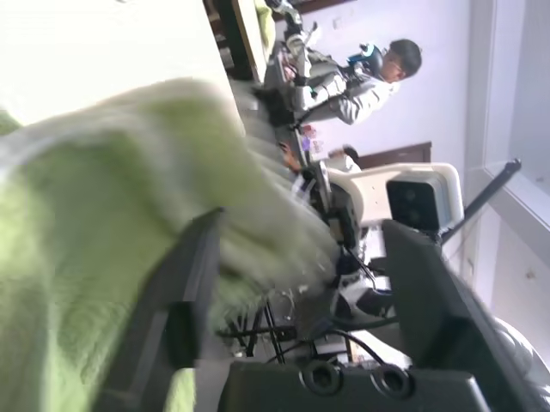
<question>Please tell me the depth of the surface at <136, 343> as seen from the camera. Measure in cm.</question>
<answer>about 7.4cm</answer>
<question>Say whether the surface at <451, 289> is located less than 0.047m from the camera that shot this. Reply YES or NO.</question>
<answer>NO</answer>
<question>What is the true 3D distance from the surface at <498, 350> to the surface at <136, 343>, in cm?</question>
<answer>about 8.0cm</answer>
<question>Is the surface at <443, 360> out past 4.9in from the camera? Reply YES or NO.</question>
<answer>NO</answer>
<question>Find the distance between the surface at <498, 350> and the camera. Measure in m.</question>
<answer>about 0.075m</answer>
